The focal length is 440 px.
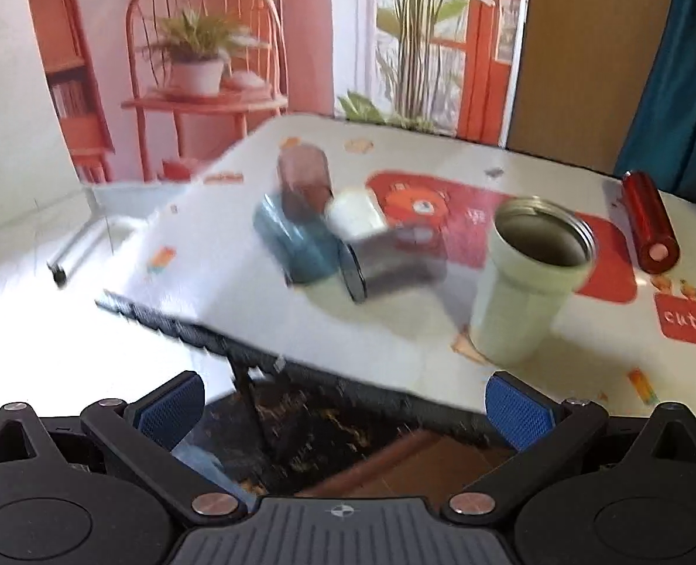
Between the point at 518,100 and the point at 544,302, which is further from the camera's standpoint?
the point at 518,100

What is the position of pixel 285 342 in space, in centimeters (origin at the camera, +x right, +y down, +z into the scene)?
(-5.8, 5.5, 39.7)

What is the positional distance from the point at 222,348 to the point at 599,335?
1.234 feet

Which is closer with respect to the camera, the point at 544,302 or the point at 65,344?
the point at 544,302

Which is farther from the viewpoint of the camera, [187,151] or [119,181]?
[119,181]

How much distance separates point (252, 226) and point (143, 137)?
77.4 cm

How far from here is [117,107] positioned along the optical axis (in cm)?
99.8

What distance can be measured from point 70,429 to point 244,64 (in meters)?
0.97

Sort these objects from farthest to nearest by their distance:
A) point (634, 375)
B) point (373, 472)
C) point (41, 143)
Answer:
point (41, 143), point (373, 472), point (634, 375)

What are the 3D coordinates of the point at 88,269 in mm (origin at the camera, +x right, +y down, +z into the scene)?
(-822, -35, 1208)

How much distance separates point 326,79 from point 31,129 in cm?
128.0

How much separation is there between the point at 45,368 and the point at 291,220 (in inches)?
37.35

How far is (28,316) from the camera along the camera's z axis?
1064 millimetres

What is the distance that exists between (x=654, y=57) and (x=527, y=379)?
0.56 meters

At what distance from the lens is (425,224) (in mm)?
525

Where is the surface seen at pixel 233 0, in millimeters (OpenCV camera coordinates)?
(-246, -602, 771)

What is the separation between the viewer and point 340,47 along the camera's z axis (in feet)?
2.70

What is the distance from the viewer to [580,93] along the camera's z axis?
0.67 metres

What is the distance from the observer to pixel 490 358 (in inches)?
14.72

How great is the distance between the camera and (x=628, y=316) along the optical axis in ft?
1.36

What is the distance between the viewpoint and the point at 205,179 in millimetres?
600

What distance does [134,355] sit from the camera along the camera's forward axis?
997 millimetres

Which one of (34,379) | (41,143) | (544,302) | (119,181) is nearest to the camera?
(544,302)
